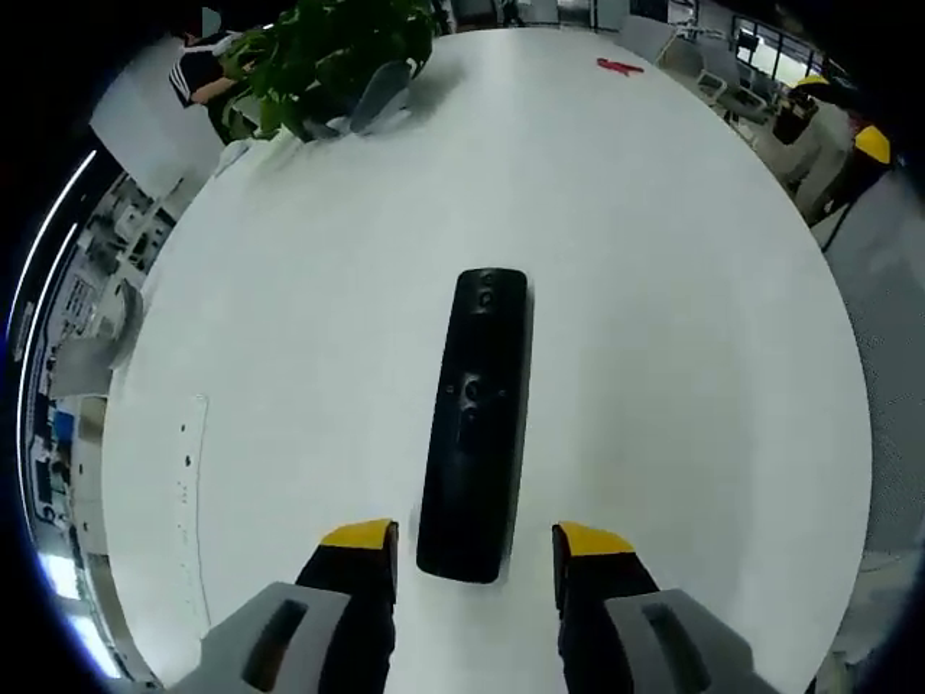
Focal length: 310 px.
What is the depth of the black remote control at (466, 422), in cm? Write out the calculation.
Actual span ≈ 4.1 cm
Opposite edges: (432, 418), (524, 430)
Span in pixels = √((524 - 432)² + (430 - 418)²) = 93 px
Distance = focal length · actual span / span in pixels = 310 · 4.1 / 93 = 13.7 cm
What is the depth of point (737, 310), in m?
0.137
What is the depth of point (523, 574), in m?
0.117
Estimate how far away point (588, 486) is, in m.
0.126
